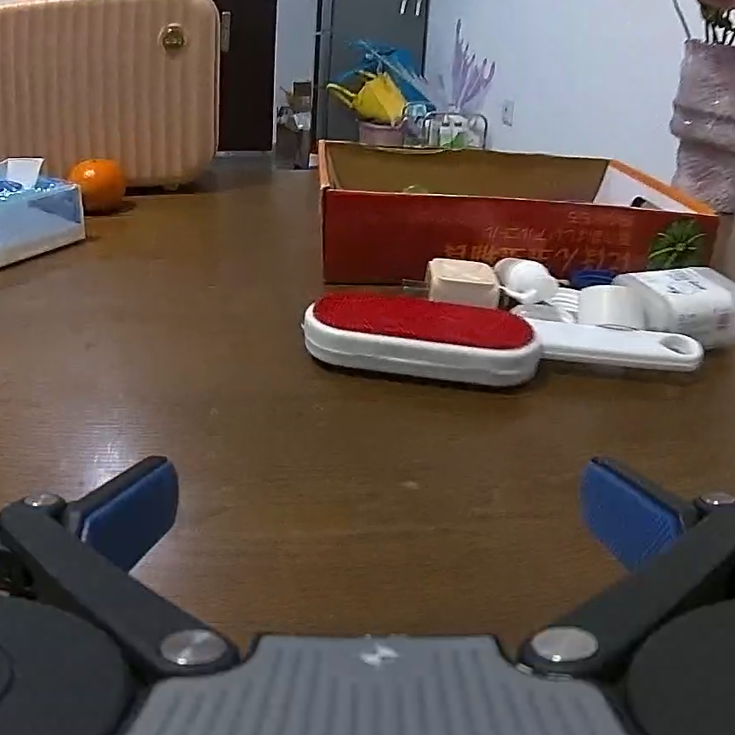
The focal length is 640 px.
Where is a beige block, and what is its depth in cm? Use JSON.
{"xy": [459, 282], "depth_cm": 39.1}
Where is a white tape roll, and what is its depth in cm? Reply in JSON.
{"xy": [611, 305], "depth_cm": 36.8}
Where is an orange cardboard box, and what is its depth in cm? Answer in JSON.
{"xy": [513, 236], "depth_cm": 46.1}
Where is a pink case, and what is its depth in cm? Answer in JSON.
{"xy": [92, 82], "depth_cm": 61.7}
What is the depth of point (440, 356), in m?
0.33
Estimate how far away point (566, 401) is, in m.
0.33
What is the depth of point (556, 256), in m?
0.47
